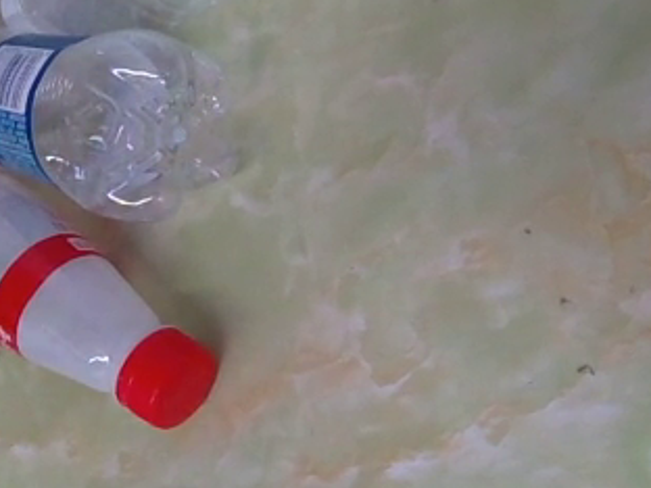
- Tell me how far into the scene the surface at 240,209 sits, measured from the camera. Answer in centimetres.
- about 29.0 centimetres
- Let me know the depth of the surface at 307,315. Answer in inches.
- about 10.5 inches
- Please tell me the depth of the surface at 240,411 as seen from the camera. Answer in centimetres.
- about 27.8 centimetres
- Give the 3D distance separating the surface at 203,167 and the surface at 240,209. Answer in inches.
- about 0.8 inches
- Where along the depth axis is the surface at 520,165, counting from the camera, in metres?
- about 0.232 metres
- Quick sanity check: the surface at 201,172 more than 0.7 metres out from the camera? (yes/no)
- no
